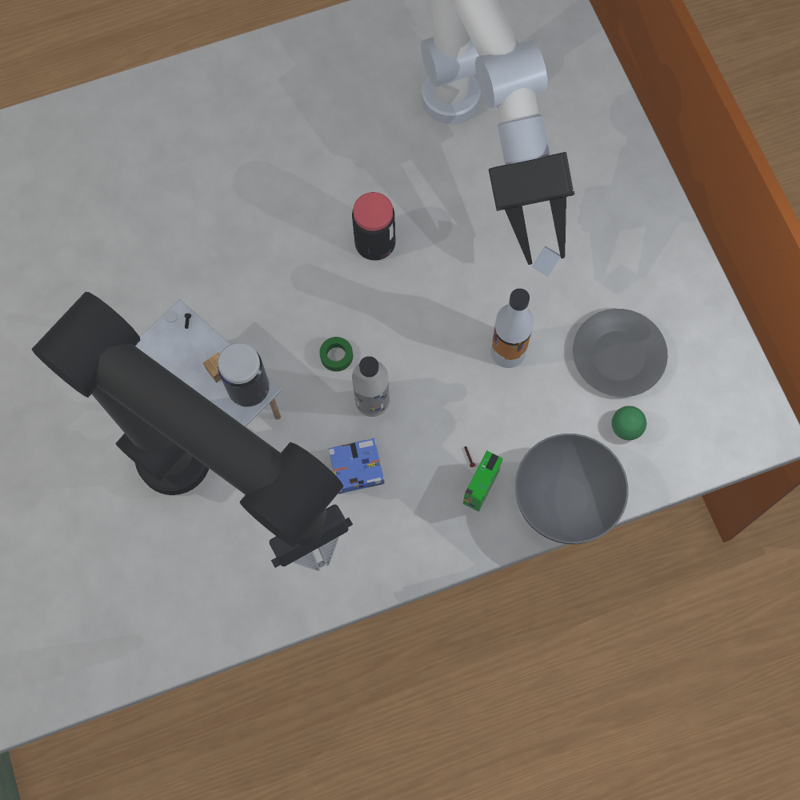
Where along the depth axis is the plate @ (x=620, y=353), counting from the camera?
Its depth is about 2.01 metres.

Is the separation between the ball @ (x=629, y=422) and the camera under 2.7 metres? Reply YES or NO.
YES.

Looking at this photo, what's the depth of the block @ (x=546, y=261)?
Close to 1.91 metres.

